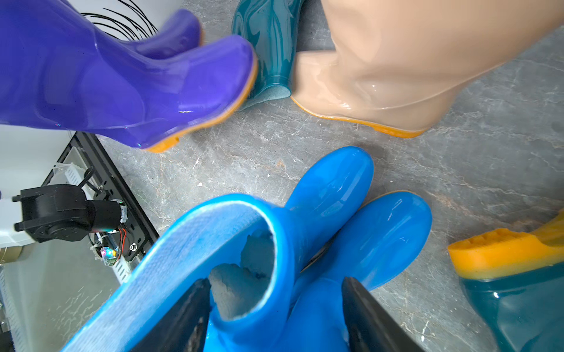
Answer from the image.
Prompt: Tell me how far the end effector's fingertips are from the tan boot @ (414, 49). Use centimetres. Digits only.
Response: 18.2

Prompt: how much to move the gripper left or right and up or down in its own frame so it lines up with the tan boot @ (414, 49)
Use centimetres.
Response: right 10.3, up 10.1

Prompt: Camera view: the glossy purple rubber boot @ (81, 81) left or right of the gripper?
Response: left

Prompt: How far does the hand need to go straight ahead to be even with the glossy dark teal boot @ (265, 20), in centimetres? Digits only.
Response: 34.6

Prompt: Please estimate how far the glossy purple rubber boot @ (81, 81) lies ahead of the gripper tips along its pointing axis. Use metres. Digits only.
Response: 0.147

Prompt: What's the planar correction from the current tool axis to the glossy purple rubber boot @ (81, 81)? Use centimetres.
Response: left 19.4, up 7.9

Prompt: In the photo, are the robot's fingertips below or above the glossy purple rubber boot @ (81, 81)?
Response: below

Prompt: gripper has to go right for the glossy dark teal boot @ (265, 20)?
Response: no

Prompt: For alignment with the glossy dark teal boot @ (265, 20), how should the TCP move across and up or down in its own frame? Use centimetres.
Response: left 2.2, up 15.9

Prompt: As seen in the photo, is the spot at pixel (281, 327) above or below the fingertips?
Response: below

